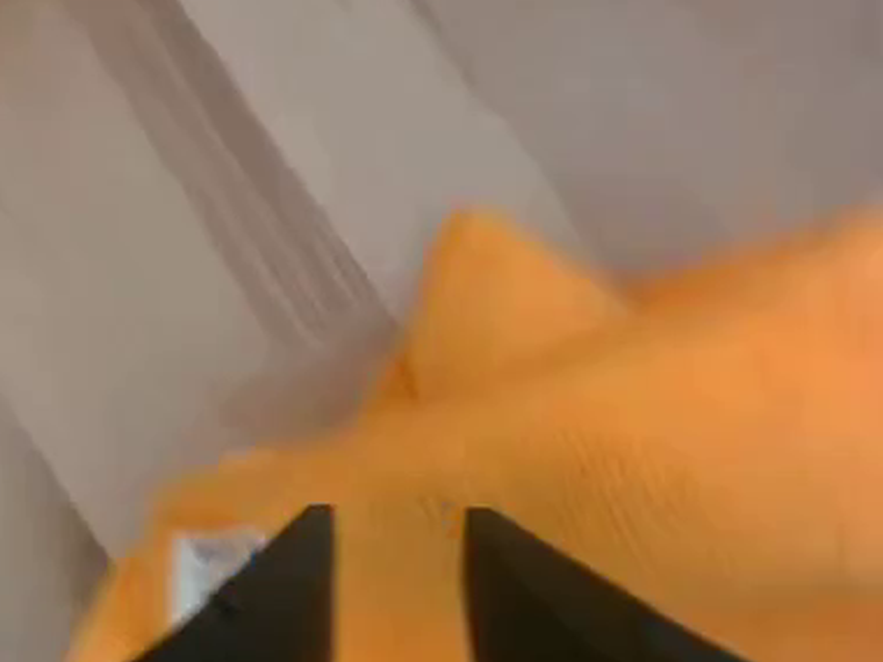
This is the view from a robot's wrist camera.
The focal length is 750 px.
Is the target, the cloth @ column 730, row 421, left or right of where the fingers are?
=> right
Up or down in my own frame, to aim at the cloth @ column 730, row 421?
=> up
